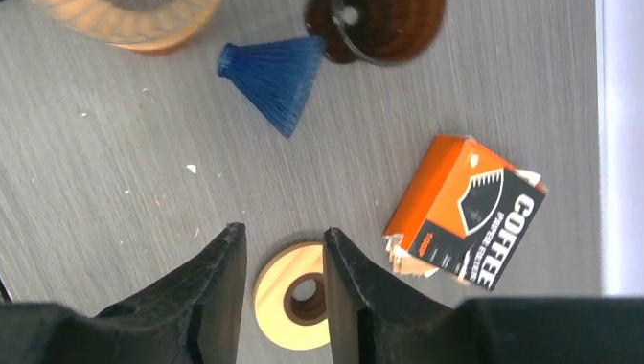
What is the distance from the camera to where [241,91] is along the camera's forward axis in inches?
15.47

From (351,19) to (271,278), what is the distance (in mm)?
271

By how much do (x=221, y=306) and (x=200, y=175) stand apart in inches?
12.66

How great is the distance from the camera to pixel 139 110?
0.363 meters

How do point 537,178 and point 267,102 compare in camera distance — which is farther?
point 537,178

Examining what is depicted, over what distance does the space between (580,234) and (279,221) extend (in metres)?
0.437

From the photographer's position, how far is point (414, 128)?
46.9 centimetres

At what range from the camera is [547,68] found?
0.518 metres

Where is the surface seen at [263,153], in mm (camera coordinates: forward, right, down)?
(413, -60, -28)

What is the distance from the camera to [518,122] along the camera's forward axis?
0.519 m

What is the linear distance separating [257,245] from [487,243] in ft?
0.825

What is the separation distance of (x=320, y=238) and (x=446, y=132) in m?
0.188

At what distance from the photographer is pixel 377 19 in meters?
0.403

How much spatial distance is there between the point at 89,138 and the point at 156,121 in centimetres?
6.0

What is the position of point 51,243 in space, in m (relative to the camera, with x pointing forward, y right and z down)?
(0.358, -0.247, 0.056)

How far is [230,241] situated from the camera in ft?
0.410

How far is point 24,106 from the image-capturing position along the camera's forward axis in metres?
0.330

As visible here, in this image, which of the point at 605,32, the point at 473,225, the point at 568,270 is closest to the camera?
the point at 473,225

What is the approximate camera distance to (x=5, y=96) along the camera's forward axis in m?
0.323

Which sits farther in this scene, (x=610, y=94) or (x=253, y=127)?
(x=610, y=94)

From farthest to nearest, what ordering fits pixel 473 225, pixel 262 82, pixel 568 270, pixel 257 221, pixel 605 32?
pixel 568 270 → pixel 605 32 → pixel 473 225 → pixel 257 221 → pixel 262 82

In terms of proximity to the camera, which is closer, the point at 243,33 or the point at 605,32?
the point at 243,33

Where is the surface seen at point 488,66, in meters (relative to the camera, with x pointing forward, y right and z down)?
(0.487, 0.189, -0.132)
